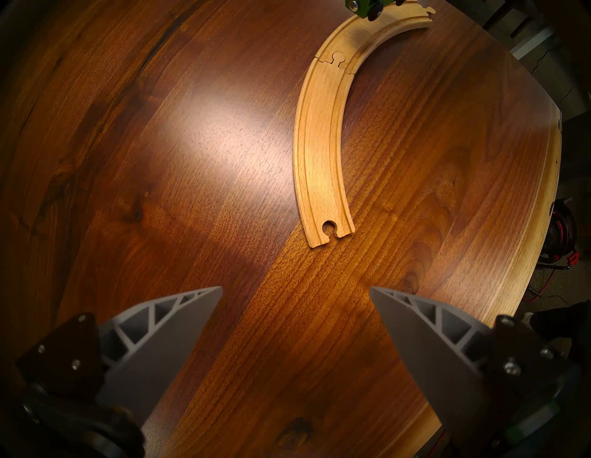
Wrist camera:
### Estimate how far the spot at pixel (318, 325) lies from the spot at pixel (327, 279) in the physical scene. Use centimetres.
4.1 centimetres

### What is the distance between the camera and the spot at pixel (253, 395) in centimetres?
18.7 centimetres

### Can you estimate how far the spot at pixel (367, 440) is from the spot at pixel (170, 157) in centimetres?
33.4 centimetres

### Measure the straight-line distance from the spot at pixel (253, 395) to the spot at pixel (351, 420). Use centimetres.
9.9 centimetres

### Depth of the spot at pixel (288, 255) from the viewer in centimetres?
19.2 centimetres

### Tell me the distance from the viewpoint to the spot at pixel (318, 325). Use centimetres.
19.2 centimetres

